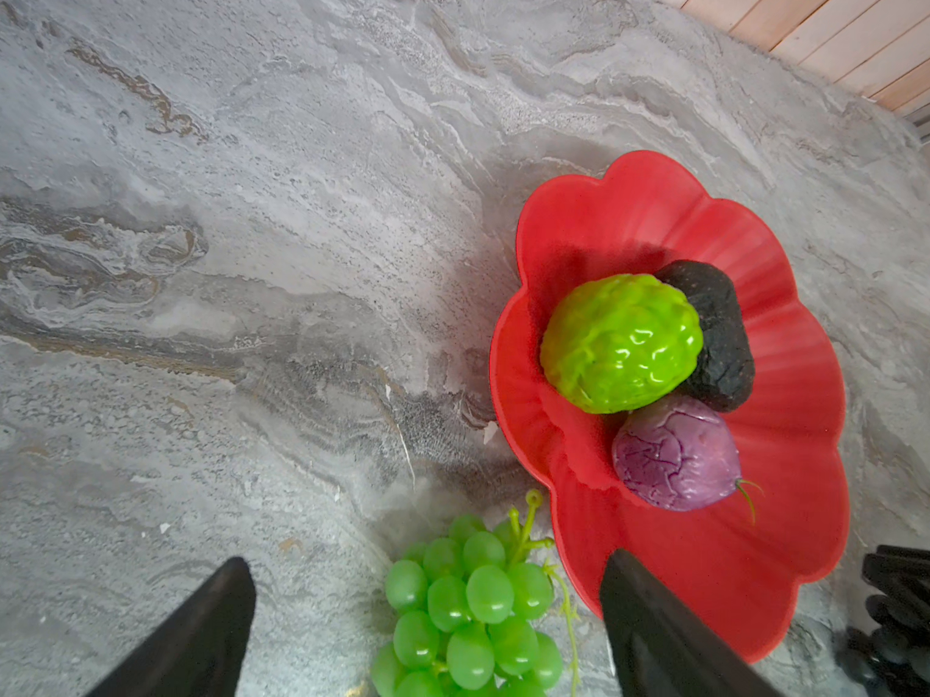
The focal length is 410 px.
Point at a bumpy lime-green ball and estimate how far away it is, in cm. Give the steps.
Location: (623, 337)
Edge pixels: (603, 279), (637, 407)
Apparent size = √((637 − 603)² + (407 − 279)²) = 132 px
True size ≈ 6.4 cm
Depth = focal length × true size ÷ apparent size = 410 × 6.4 ÷ 132 = 19.9 cm
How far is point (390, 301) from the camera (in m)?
0.227
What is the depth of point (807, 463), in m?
0.255
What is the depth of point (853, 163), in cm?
44.0
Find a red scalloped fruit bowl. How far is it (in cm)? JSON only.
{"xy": [627, 222], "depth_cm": 26.3}
